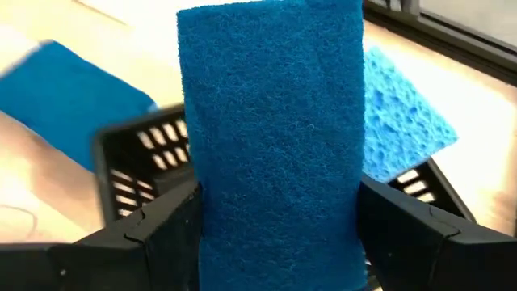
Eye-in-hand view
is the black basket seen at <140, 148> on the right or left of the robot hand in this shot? left
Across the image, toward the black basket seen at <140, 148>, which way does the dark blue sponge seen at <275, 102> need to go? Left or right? left
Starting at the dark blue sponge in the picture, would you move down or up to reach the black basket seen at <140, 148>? down
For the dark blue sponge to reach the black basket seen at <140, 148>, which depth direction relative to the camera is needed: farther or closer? farther
